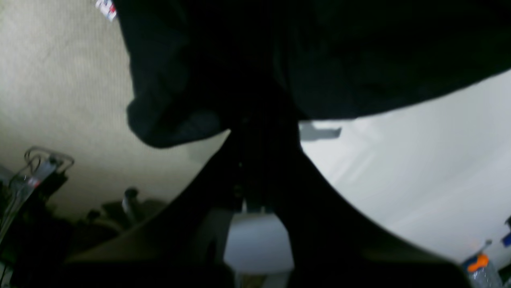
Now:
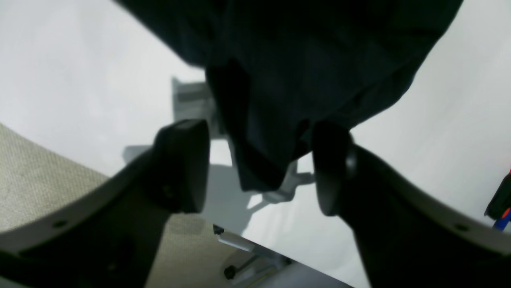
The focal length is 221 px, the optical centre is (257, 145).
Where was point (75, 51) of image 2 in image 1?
out of view
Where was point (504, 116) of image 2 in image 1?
out of view
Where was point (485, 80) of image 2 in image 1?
out of view
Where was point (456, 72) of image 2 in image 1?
out of view
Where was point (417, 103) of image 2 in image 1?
out of view
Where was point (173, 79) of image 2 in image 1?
out of view
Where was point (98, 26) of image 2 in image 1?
out of view
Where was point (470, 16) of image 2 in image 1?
out of view
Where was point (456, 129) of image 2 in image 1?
out of view
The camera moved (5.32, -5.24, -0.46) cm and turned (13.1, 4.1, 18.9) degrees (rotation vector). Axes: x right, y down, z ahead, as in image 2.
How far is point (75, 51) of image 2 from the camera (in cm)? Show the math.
Match in image 1: out of view, so can't triangulate
Depth ≈ 11.9 cm
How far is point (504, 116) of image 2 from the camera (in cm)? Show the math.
Match in image 1: out of view, so can't triangulate
Depth ≈ 28.2 cm
